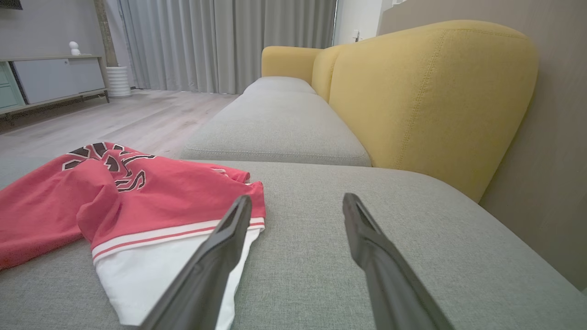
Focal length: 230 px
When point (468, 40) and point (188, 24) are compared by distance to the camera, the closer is point (468, 40).
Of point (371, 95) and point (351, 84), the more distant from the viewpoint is point (351, 84).
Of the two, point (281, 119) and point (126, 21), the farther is point (126, 21).
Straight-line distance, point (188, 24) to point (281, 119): 341 centimeters.
